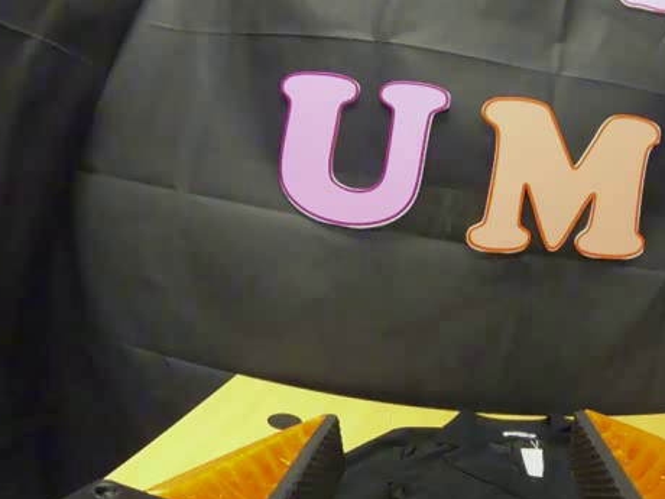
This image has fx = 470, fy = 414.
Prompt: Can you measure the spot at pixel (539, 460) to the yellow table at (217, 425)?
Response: Around 45.4 cm.

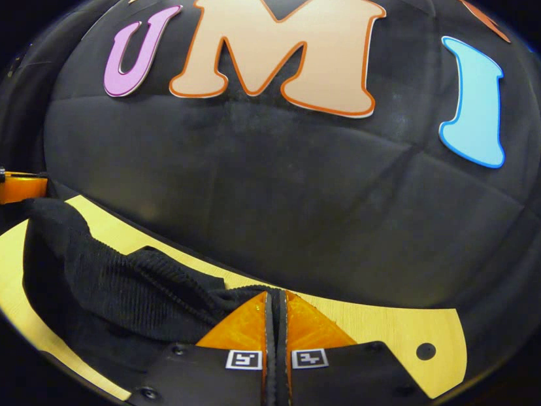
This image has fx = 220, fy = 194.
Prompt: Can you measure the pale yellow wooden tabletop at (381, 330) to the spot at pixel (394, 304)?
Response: Around 13.2 cm.

